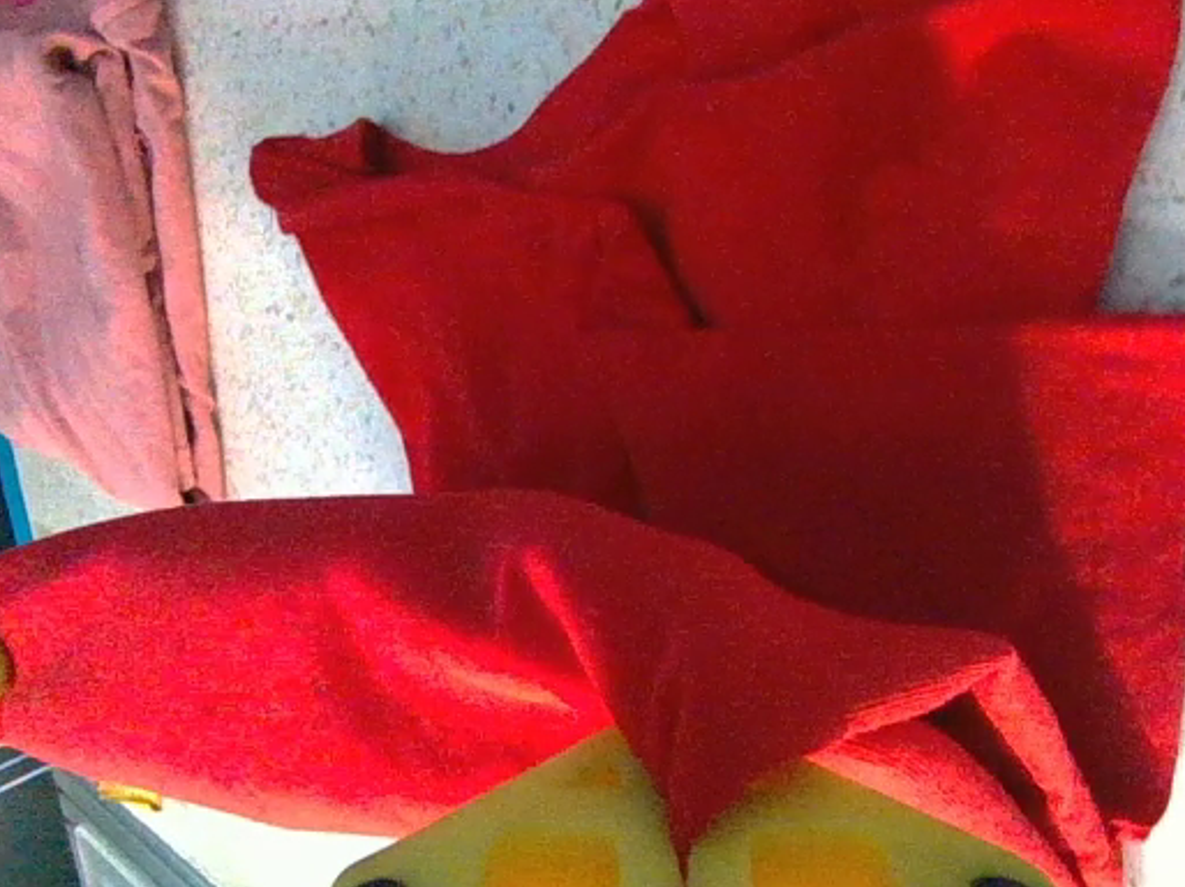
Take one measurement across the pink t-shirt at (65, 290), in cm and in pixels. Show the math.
Real size ≈ 20.8 cm
Edges: (33, 1), (86, 473)
Apparent size = sqrt((86 - 33)^2 + (473 - 1)^2) = 475 px
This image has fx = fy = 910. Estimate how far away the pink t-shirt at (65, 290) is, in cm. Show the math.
Depth = focal length * real size / apparent size = 910 * 20.8 / 475 = 39.8 cm
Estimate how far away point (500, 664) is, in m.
0.15
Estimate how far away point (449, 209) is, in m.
0.25
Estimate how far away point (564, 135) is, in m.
0.23
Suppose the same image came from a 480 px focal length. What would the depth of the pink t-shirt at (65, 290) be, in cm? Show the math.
Depth = focal length * real size / apparent size = 480 * 20.8 / 475 = 21.0 cm
